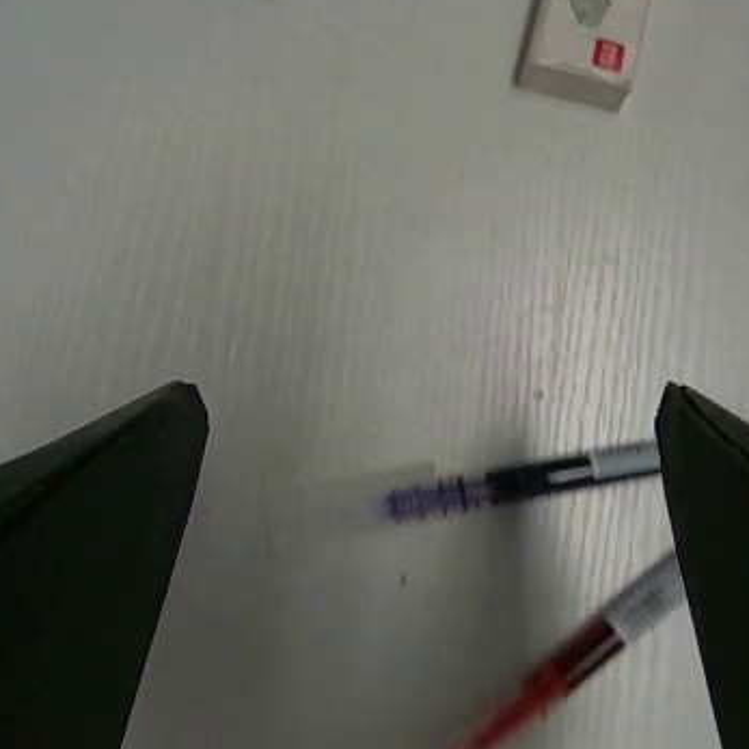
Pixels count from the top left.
> Is the gripper going to be short of the eraser even after moving 3.4in in the direction it points? (yes/no)
Yes.
> What is the projected distance from the fingertips to the purple pen @ (583, 473) along the approach direction in inches?
Approximately 1.1in.
> Determine the left-right offset of the red pen @ (562, 691) from the fingertips. [inches]
Right 1.2in.
> Identify whether the eraser is left or right of the gripper in the image.
Right.
> How far from the camera would you say the red pen @ (562, 691) is in inches?
Approximately 8.3in.
> For alignment with the purple pen @ (583, 473), would you move the gripper left or right?
Right.
